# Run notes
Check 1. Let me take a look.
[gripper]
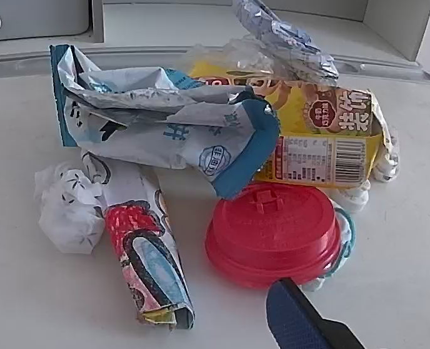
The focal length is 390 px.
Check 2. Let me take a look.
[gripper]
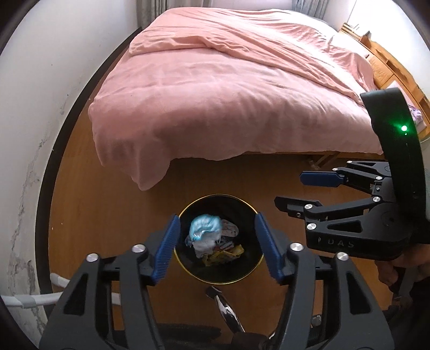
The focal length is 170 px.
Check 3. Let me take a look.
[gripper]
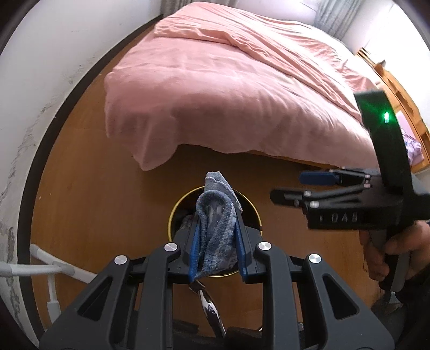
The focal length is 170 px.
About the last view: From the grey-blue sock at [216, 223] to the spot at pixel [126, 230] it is 23.2 in.
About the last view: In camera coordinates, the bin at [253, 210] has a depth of 17.3 in.
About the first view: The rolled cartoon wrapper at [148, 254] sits 7.5 in from the camera.
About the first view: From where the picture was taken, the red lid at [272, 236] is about 8.2 in away.
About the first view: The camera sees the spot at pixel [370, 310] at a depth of 8.8 in.
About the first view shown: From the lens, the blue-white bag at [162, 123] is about 8.7 in away.
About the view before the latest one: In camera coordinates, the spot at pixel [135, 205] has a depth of 25.1 in.
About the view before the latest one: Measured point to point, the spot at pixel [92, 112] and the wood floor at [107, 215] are 18.3 in apart.
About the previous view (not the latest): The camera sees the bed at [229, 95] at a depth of 13.5 in.
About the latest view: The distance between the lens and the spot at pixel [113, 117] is 12.6 in.
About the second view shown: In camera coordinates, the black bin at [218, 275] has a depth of 17.2 in.
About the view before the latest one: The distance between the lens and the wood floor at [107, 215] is 23.5 in.
